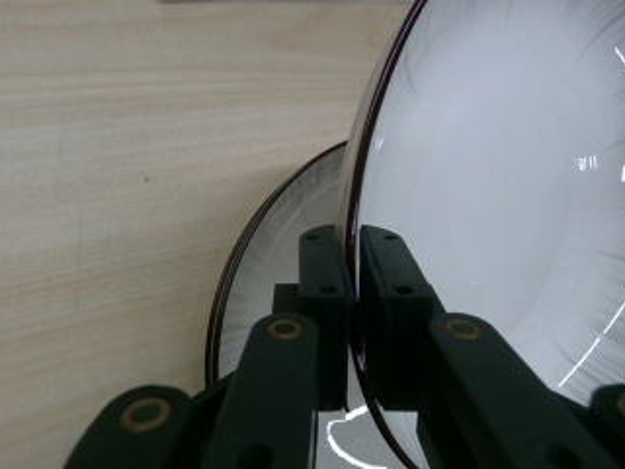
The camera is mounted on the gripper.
What's the depth of the plate @ (534, 196) in this frame in centimeters?
about 16.6 centimetres
Tell me if the point at (420, 194) is beyond 11 centimetres from the camera.
yes
